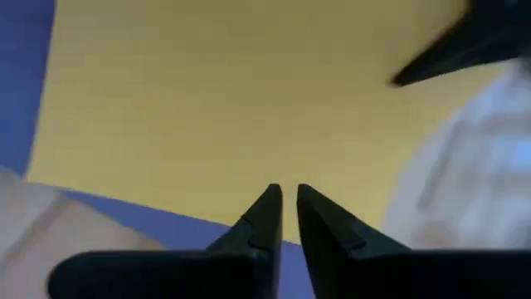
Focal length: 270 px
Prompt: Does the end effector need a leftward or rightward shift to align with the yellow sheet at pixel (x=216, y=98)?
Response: left

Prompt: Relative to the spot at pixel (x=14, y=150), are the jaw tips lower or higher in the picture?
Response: lower

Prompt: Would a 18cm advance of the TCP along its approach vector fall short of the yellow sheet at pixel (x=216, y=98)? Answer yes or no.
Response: no

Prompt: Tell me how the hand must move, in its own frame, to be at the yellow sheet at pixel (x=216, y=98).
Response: left by 5.4cm / up by 2.0cm / forward by 13.5cm

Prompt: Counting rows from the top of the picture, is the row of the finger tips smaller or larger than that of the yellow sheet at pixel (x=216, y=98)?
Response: larger

